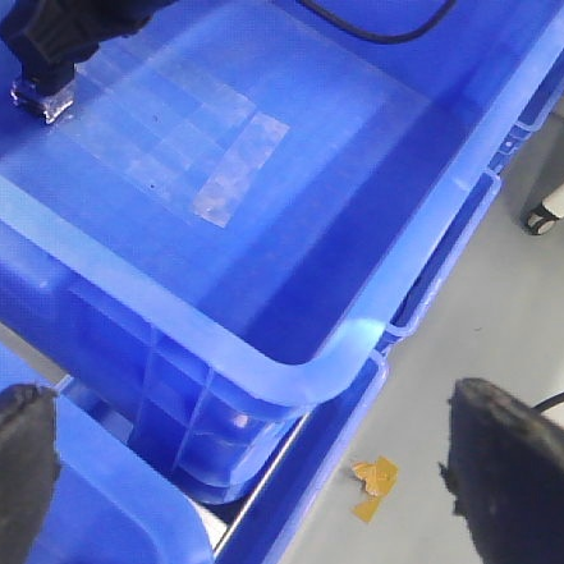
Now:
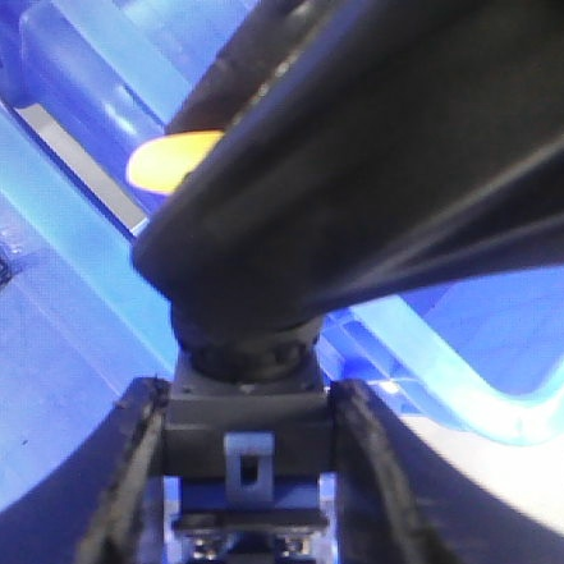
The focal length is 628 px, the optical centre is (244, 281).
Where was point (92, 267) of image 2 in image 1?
out of view
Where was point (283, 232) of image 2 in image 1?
moved
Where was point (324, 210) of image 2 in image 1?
moved
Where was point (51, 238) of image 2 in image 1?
out of view
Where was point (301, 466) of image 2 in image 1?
on the gripper
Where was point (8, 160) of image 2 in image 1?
out of view
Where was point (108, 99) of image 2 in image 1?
out of view
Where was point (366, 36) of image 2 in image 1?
out of view
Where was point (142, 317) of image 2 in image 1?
out of view
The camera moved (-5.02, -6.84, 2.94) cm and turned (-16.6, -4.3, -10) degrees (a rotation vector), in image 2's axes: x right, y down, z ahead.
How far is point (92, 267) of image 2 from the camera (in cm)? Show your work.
Same point in image 1: out of view, so can't triangulate
Depth ≈ 20.2 cm
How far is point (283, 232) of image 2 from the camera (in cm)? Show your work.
Same point in image 1: it moved, so can't triangulate
Depth ≈ 9.2 cm
